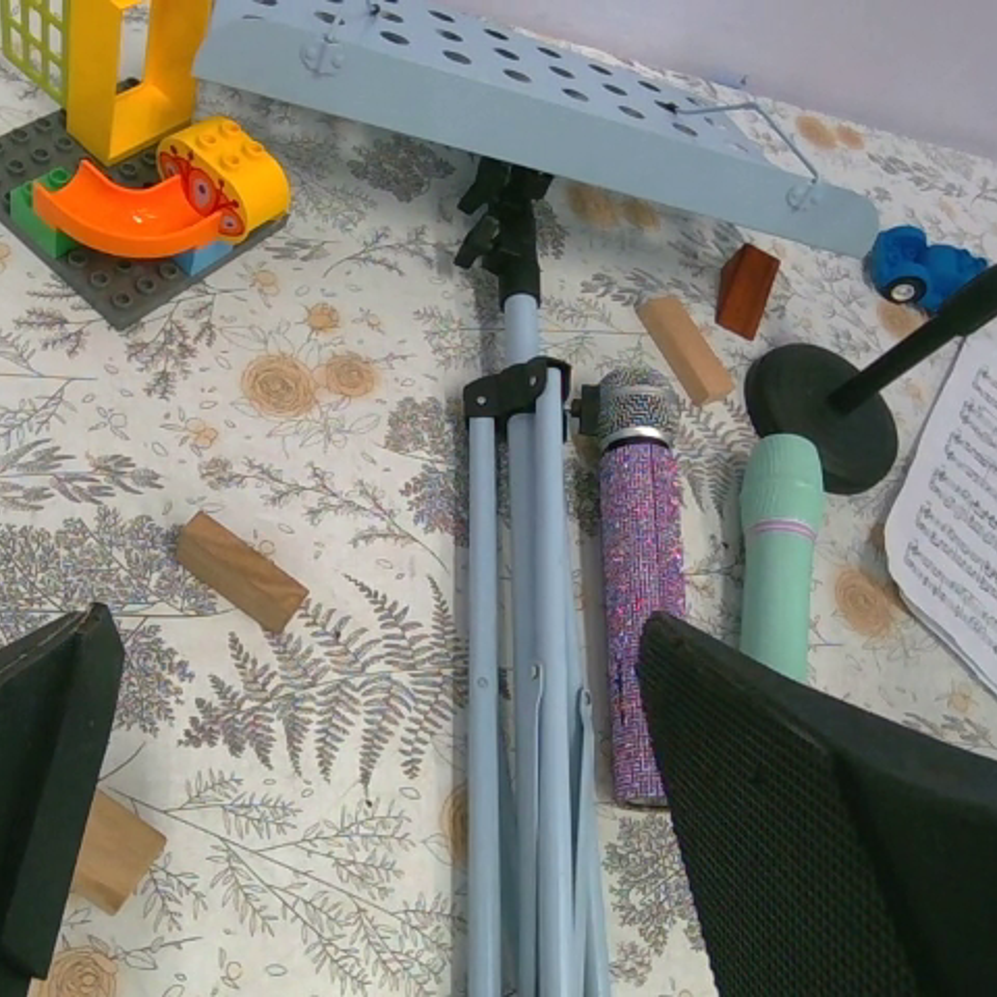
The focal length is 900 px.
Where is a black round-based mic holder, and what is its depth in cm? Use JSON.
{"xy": [800, 372], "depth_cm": 57.9}
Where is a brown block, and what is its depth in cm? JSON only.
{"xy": [214, 555], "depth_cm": 38.4}
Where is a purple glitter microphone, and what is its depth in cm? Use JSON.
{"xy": [630, 403], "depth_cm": 48.3}
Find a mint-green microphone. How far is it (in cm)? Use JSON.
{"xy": [782, 478], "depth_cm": 49.9}
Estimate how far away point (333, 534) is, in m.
0.44
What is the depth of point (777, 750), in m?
0.10
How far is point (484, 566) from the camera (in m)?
0.43
